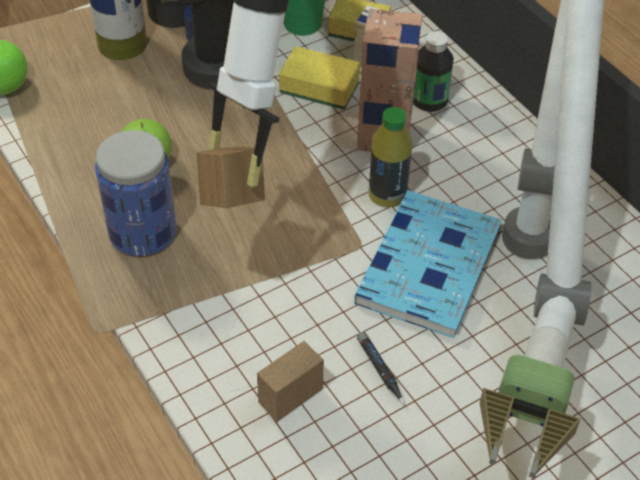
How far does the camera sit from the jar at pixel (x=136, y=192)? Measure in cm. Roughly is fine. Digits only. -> 135
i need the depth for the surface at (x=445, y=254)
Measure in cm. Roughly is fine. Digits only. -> 143
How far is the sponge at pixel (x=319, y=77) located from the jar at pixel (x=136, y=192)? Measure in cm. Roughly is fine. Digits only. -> 39
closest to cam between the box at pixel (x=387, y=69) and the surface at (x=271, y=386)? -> surface at (x=271, y=386)
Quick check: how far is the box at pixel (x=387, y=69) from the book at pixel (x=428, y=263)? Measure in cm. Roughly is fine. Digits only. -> 26
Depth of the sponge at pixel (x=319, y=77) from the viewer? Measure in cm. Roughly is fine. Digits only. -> 162
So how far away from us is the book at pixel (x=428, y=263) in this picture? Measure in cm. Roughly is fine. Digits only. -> 142
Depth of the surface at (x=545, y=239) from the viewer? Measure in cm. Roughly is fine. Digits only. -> 143
